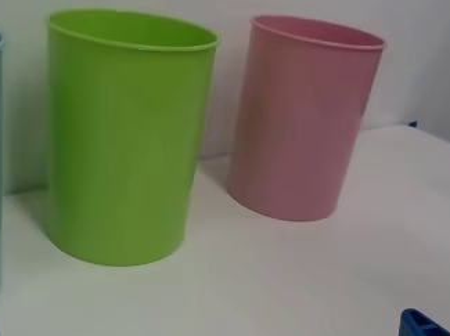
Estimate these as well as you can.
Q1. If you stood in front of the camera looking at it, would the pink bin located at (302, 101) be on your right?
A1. No

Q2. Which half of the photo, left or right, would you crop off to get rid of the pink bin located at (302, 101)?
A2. Right

